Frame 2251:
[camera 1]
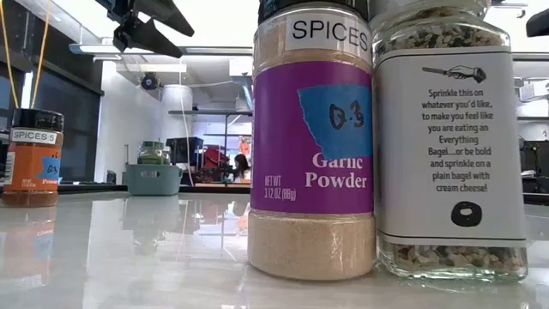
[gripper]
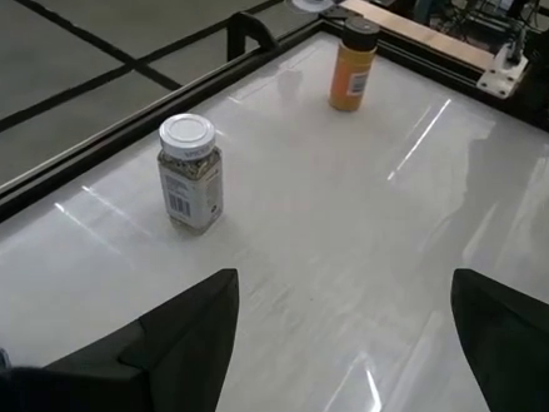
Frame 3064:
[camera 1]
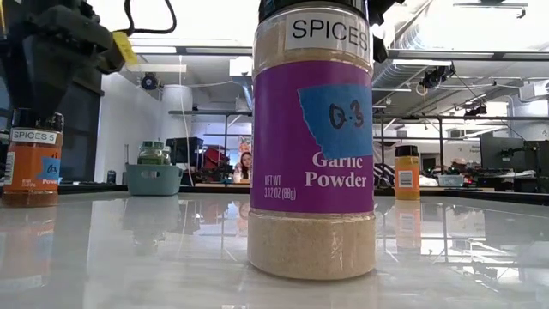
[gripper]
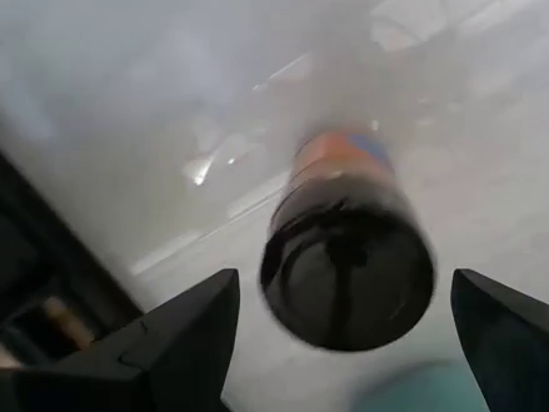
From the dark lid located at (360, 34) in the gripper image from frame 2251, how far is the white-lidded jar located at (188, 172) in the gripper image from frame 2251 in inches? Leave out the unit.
11.4

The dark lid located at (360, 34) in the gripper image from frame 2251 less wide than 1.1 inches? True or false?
false

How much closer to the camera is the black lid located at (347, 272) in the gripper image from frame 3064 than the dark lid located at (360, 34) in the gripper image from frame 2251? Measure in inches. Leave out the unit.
15.3

